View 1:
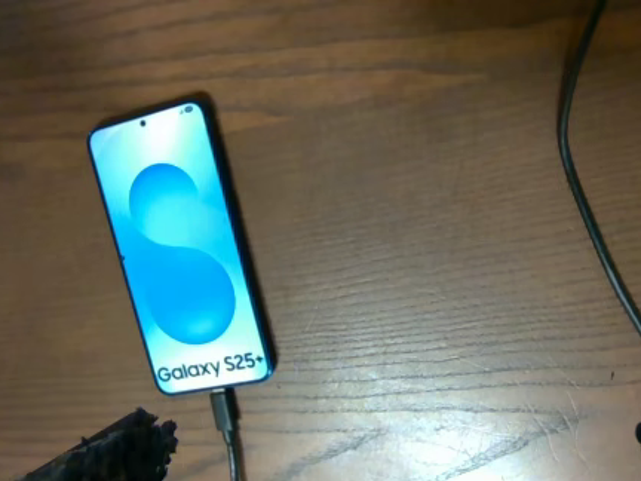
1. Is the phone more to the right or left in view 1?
left
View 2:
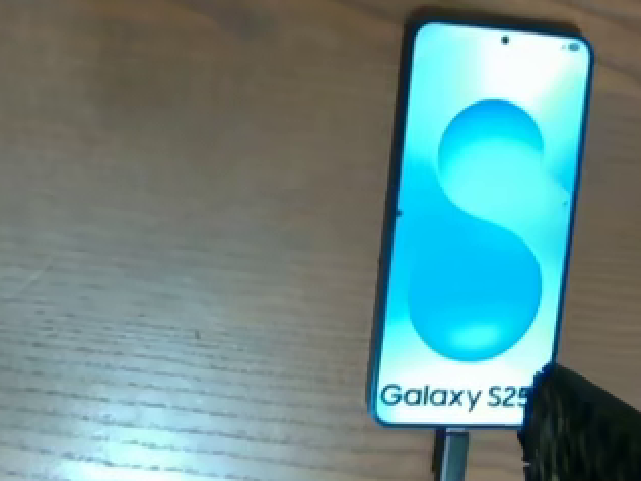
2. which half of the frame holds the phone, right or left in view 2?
right
